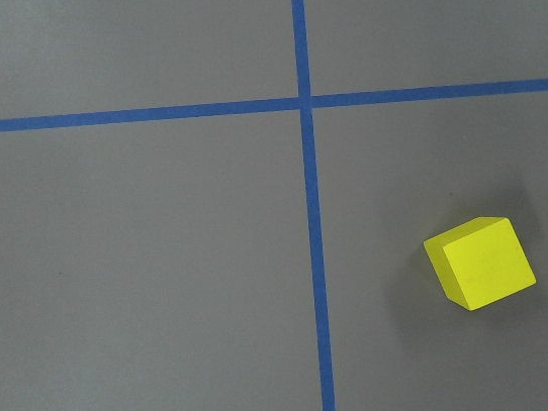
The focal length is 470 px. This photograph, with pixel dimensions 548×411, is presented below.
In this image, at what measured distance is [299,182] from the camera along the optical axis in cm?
38.5

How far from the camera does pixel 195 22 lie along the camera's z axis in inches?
15.27

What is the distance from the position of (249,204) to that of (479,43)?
23.1cm

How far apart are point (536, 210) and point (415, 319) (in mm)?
133

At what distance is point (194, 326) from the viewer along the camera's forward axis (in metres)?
0.39

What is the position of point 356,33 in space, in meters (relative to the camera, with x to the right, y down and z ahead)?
(0.068, -0.142, 0.383)

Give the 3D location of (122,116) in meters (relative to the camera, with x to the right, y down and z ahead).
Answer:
(-0.125, -0.074, 0.390)

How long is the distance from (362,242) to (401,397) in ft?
0.42

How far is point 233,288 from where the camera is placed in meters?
0.39

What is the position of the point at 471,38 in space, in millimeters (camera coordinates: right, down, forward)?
(163, -137, 380)

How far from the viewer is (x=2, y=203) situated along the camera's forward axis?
39.4 cm

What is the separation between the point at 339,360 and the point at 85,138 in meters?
0.28

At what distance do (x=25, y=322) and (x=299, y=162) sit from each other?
0.26 metres

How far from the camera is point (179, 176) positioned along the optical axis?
1.275 feet

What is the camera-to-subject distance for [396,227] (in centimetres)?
38.3

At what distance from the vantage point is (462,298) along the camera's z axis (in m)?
0.34

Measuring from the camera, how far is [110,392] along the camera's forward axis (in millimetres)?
391

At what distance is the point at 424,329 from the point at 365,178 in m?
0.13
